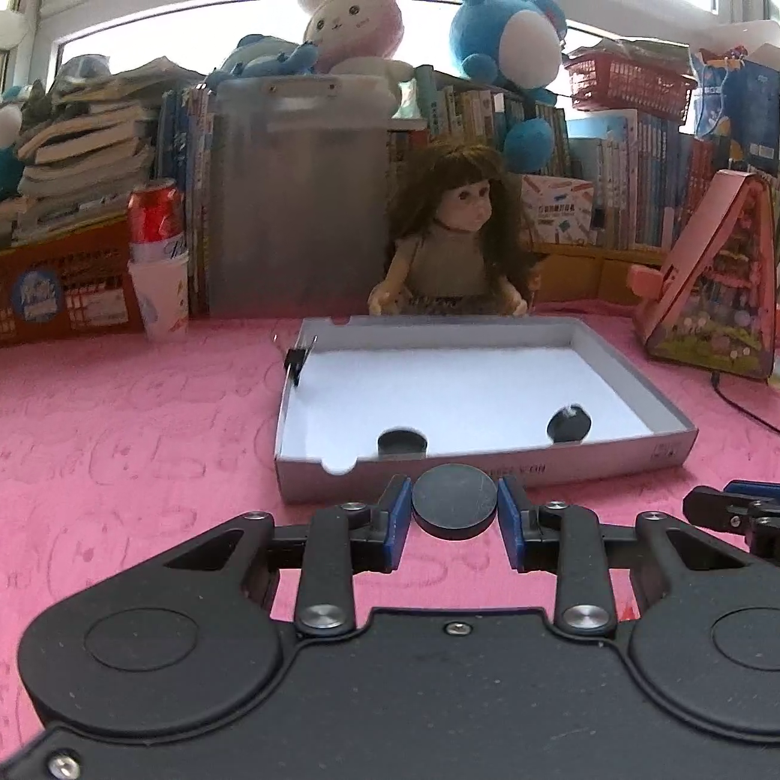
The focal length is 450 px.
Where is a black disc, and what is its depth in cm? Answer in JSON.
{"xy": [398, 440], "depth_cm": 31.1}
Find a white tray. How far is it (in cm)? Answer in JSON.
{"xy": [481, 386], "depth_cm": 40.9}
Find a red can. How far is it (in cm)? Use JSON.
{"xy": [154, 209], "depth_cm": 36.8}
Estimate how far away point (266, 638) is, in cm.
5.1
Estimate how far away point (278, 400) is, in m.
0.36
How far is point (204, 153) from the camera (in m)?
0.43
